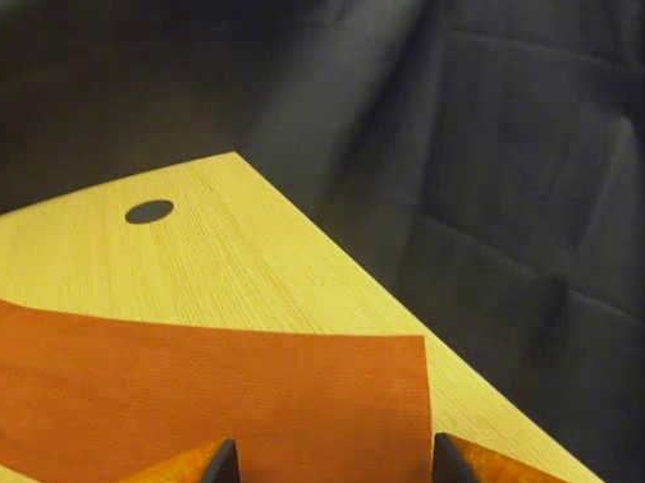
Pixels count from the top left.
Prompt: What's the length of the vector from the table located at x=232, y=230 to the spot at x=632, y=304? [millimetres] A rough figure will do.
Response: The distance is about 551 millimetres.

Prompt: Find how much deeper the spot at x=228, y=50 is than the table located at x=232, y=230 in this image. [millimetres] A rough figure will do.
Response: Something like 107 millimetres.

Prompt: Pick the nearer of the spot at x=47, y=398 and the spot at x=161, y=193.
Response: Looks like the spot at x=47, y=398.

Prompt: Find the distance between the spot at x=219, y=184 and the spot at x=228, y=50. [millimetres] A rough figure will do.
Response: Looks like 212 millimetres.

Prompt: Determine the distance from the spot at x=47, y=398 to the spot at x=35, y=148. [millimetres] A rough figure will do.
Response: Roughly 395 millimetres.

